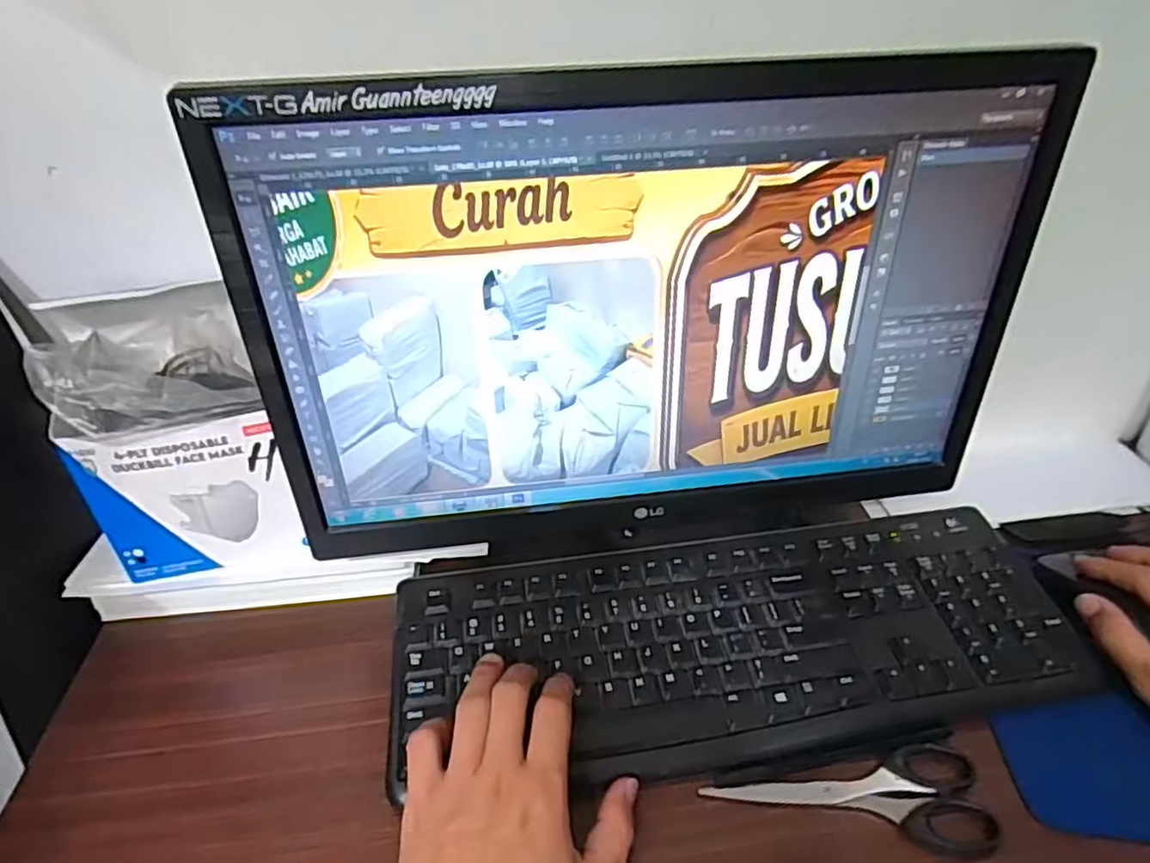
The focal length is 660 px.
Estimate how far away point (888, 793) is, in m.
0.358
